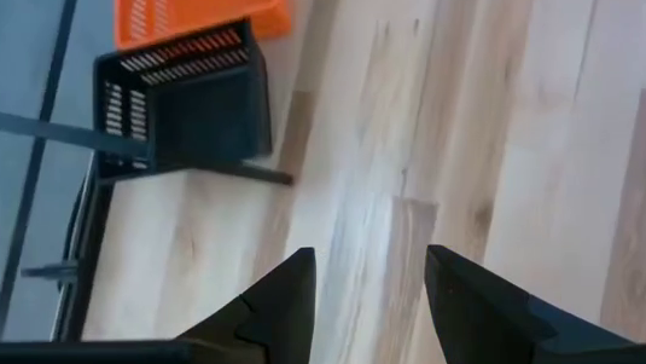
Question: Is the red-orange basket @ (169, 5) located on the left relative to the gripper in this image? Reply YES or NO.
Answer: YES

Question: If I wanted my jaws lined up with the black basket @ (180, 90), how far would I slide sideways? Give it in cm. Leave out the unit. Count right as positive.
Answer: -15.9

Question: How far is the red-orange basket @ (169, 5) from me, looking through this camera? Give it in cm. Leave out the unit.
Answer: 38.2

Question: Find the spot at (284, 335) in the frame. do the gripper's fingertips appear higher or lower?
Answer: higher

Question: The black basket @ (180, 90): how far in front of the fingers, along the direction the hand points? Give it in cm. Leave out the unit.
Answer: 29.2

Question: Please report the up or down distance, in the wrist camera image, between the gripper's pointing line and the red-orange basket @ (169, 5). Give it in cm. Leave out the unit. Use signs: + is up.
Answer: 10.2

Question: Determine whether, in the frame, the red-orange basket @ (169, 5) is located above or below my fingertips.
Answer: above

